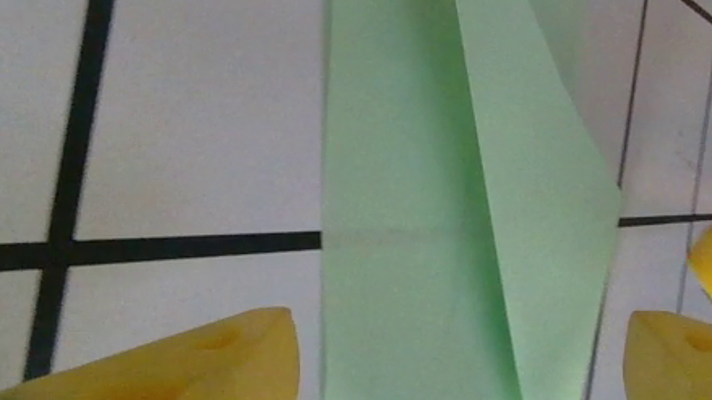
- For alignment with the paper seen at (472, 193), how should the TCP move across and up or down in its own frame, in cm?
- 0.4 centimeters to the right, then 2.6 centimeters down
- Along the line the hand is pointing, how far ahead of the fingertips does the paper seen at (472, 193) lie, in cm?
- Approximately 7.6 centimeters
